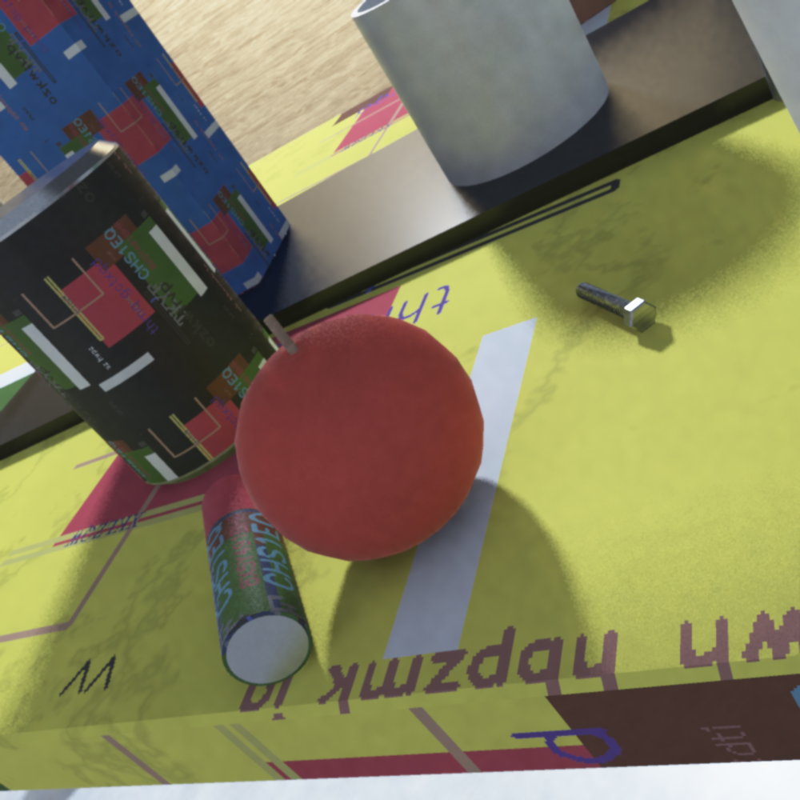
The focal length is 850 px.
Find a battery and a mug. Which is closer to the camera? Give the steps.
Battery: pixel (253, 589), depth ≈ 20.0 cm
Mug: pixel (486, 78), depth ≈ 32.8 cm
Depths: 20.0 < 32.8
Closer to the camera: battery
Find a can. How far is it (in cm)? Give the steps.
Pixel: (126, 315)
Edges: (49, 383), (208, 258)
Size in the image = √((208 − 49)² + (383 − 258)²) = 202 px
Physical size ≈ 7.1 cm
Depth = focal length × physical size / size in the image = 850 × 7.1 / 202 = 29.9 cm
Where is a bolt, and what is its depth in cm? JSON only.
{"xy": [630, 311], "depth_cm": 22.4}
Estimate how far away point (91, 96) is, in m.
0.378
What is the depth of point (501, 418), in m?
0.234
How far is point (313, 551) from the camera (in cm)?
20.1
